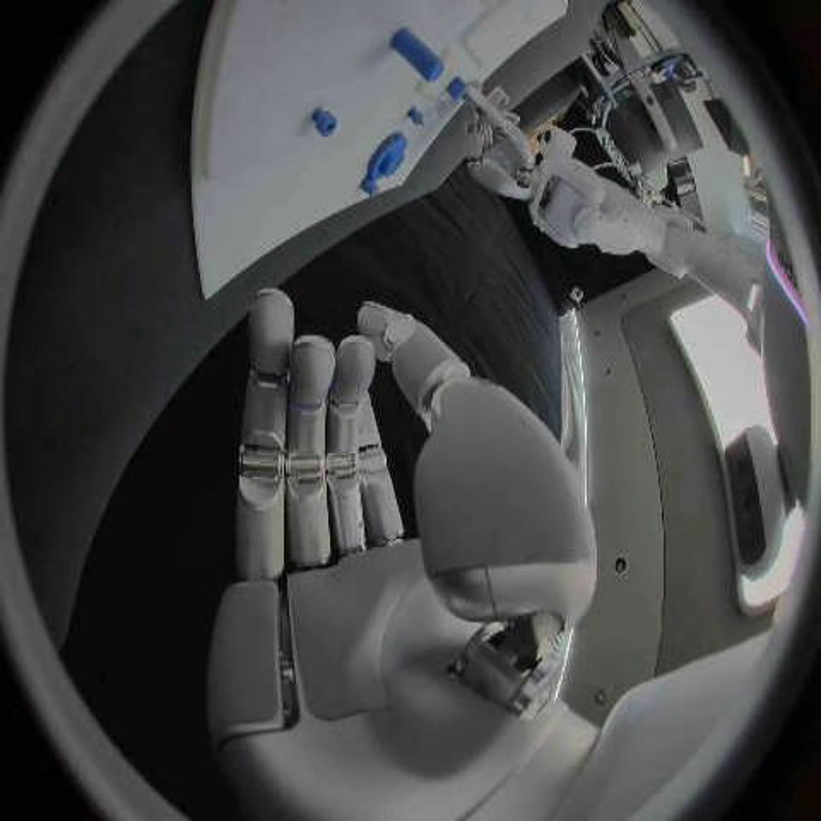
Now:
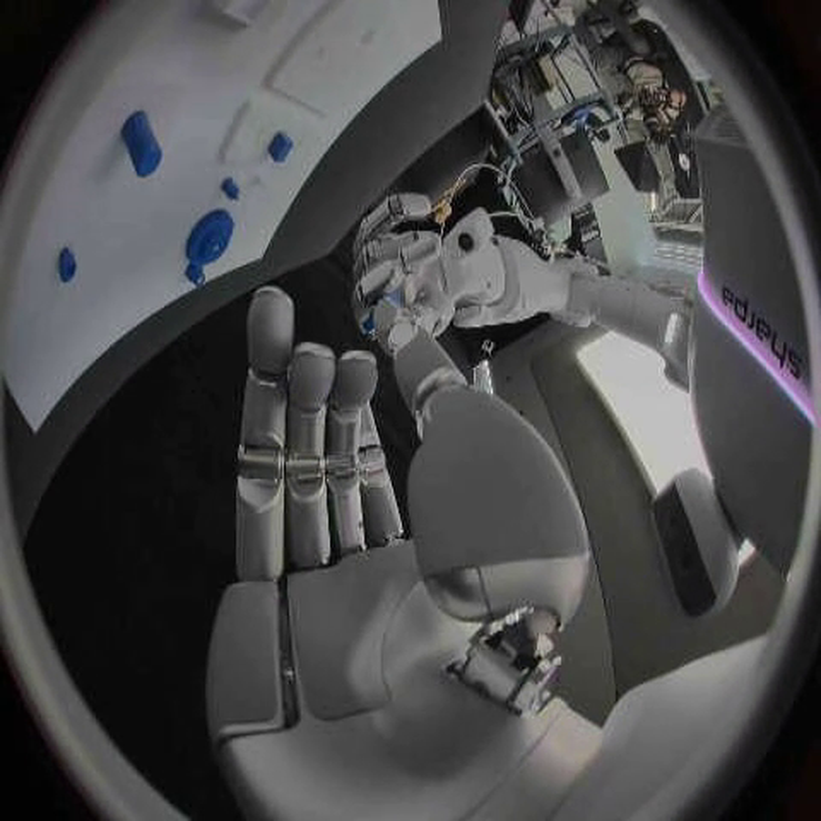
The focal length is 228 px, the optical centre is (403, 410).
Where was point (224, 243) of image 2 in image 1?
[398, 163]
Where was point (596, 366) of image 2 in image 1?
[684, 330]
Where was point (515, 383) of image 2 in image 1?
[604, 339]
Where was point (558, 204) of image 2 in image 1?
[654, 152]
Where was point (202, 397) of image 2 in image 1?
[323, 317]
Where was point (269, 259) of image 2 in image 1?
[407, 185]
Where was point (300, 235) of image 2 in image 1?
[429, 168]
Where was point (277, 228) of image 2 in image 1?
[420, 159]
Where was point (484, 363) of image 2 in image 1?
[572, 313]
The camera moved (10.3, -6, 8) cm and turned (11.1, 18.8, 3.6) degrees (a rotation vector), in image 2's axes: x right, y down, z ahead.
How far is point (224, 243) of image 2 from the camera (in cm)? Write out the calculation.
Match in image 1: (398, 163)
Lens distortion: too large to triangulate
Estimated depth ≈ 18.7 cm
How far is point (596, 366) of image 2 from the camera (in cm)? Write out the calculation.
Match in image 1: (684, 330)
Lens distortion: too large to triangulate
Estimated depth ≈ 180.2 cm
